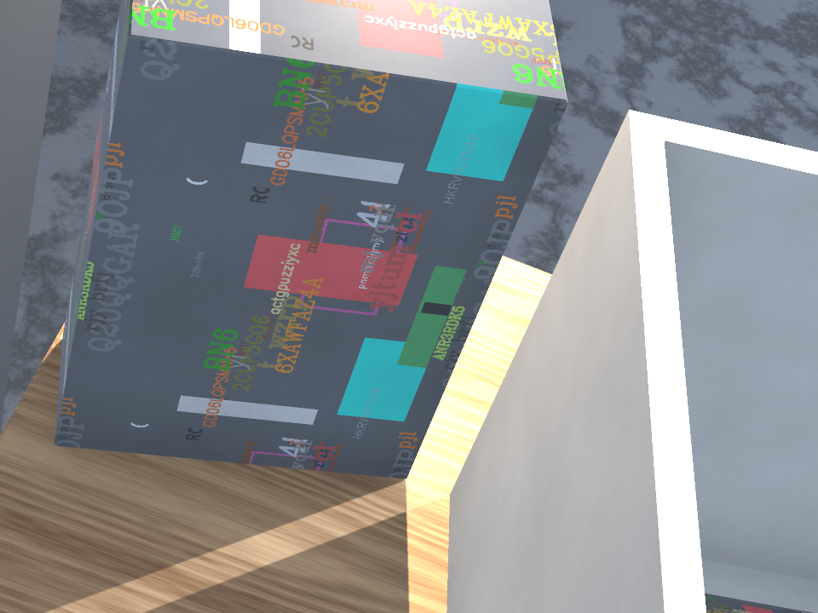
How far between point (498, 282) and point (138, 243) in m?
0.25

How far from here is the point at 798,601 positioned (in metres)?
0.75

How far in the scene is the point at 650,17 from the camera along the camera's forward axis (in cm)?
249.2

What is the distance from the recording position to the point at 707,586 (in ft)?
2.43

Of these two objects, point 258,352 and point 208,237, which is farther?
point 258,352

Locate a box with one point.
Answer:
(298, 223)

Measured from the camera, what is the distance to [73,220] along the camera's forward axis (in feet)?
6.44

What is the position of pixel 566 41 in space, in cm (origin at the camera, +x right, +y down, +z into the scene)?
(21.2, -35.8, 240.6)

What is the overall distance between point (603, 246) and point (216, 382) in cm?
17.9

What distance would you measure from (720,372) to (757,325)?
2.8 cm

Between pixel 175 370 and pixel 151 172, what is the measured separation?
10.5 cm

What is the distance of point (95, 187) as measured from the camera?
25.06 inches

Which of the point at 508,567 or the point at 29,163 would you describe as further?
the point at 29,163

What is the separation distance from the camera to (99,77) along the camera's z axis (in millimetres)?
2127

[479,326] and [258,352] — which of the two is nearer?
[258,352]

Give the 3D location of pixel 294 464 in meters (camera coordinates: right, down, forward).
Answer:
(-0.047, 0.065, 0.727)

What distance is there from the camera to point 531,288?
0.83 m

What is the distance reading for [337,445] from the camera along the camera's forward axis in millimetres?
720
